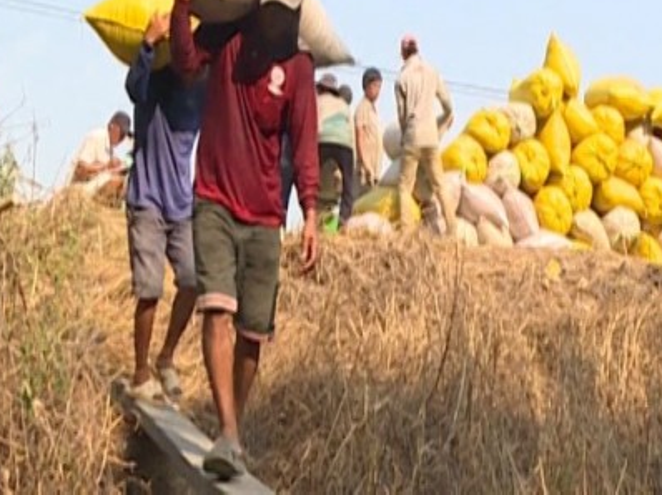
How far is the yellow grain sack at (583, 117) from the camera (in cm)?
1328.1
